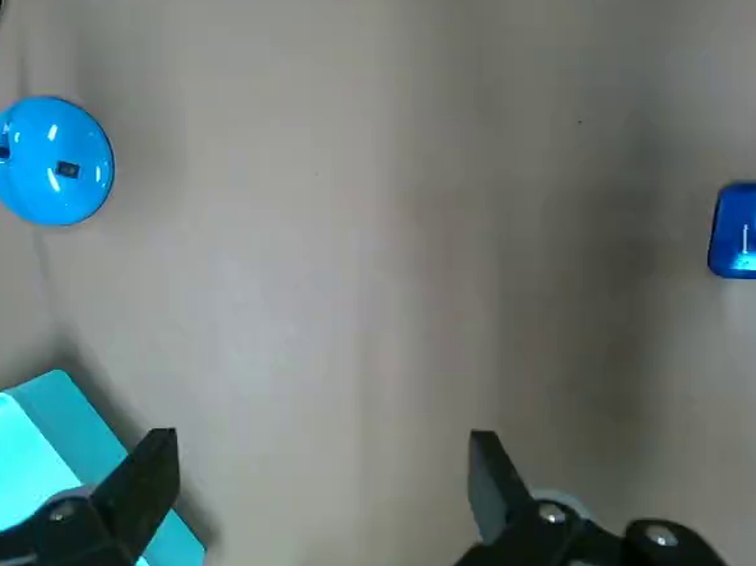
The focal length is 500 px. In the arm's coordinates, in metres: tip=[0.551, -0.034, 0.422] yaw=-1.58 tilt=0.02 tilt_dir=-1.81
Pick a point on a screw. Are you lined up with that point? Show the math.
Screw: at (661, 534)
Going straight down, the gripper lands at: (344, 272)
Gap right in the image ≈ 0.064 m
Gap up in the image ≈ 0.013 m (as if seen from straight overhead; perspective puts the point's pixel below the landing spot)
Image right, in the arm's axes = (cos(yaw), sin(yaw)) = (cos(-1.58), sin(-1.58)) = (-0.009, -1.000)
Image up, in the arm's axes = (-sin(yaw), cos(yaw)) = (1.000, -0.009)
Move = gap right · image right + gap up · image up = 0.064 · (-0.009, -1.000) + 0.013 · (1.000, -0.009) = (0.012, -0.064) m
New position = tip + move = (0.551, -0.034) + (0.012, -0.064) = (0.563, -0.098) m
Length of the move = √(0.012² + (-0.064)²) = 0.065 m
Lined up (within 0.02 m)? 0.065 ≥ 0.02, so no
